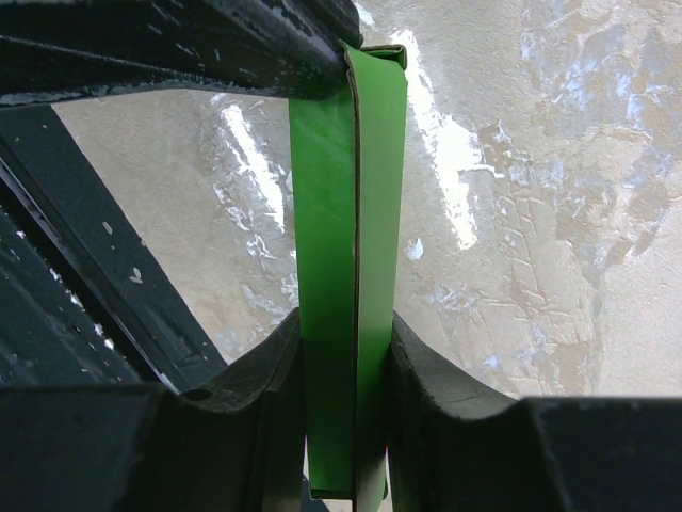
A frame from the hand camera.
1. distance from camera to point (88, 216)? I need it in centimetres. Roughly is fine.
Approx. 18cm.
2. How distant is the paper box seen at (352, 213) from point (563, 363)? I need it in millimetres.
Approx. 184mm.
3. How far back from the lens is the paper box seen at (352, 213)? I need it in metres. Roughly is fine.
Approx. 0.09m.
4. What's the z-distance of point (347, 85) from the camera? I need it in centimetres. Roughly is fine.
Approx. 8cm.
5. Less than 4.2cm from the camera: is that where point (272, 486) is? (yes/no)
No.
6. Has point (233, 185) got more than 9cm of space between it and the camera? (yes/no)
Yes.
